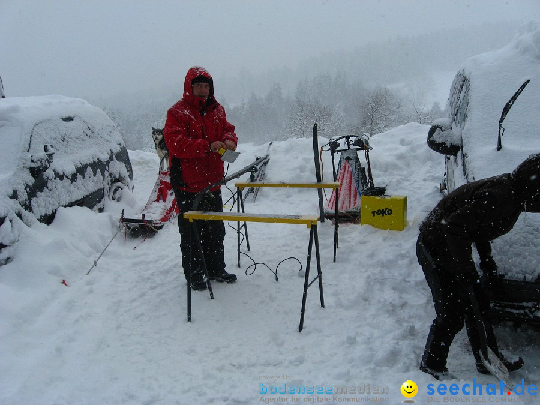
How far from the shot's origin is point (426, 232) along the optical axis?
2.41m

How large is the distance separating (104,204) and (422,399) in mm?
5037

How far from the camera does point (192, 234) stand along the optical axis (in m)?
3.51

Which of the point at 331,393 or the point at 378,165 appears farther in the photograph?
the point at 378,165

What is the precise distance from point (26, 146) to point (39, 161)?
9.6 inches

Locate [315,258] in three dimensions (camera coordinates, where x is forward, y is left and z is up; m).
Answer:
(4.27, -0.57, -0.70)

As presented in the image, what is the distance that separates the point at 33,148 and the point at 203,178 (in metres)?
2.20

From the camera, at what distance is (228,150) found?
335 cm

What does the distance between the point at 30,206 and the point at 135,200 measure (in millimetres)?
2444

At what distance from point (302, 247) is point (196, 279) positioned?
1.60 metres

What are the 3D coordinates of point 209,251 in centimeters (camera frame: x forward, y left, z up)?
(367, 66, -53)

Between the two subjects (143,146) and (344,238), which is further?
(143,146)

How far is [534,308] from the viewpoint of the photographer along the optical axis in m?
2.19

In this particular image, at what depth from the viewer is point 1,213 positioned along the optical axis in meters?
3.34

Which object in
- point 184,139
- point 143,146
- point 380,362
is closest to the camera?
point 380,362

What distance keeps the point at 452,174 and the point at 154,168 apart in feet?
27.0

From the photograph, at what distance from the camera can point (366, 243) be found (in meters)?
4.43

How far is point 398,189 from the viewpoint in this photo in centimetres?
628

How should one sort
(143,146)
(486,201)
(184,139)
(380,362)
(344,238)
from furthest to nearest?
(143,146)
(344,238)
(184,139)
(380,362)
(486,201)

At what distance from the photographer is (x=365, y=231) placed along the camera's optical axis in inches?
185

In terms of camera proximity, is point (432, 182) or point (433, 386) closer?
point (433, 386)

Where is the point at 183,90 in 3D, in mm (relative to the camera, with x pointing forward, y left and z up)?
(3447, 878, 1145)

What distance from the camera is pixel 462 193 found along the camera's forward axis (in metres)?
2.21
